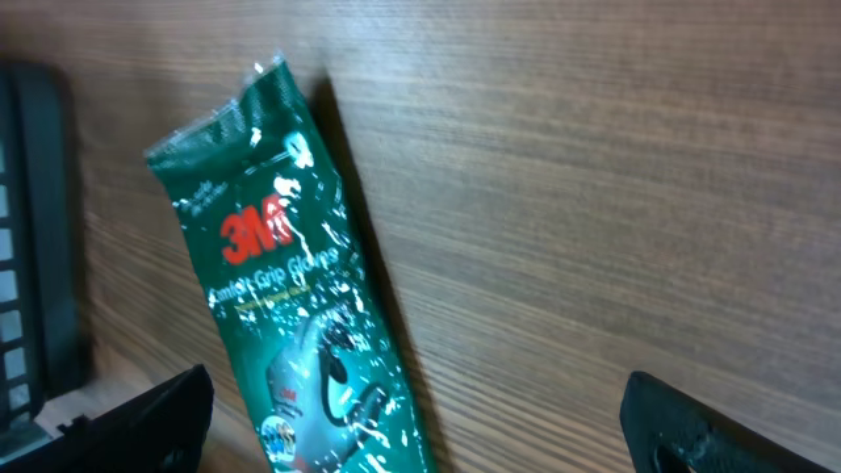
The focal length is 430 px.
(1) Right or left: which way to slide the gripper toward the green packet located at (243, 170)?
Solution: Aligning the TCP with the green packet located at (243, 170) requires a shift to the left.
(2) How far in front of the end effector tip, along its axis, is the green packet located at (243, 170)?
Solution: The remaining forward travel before the fingers are even with the green packet located at (243, 170) is 17.5 centimeters.
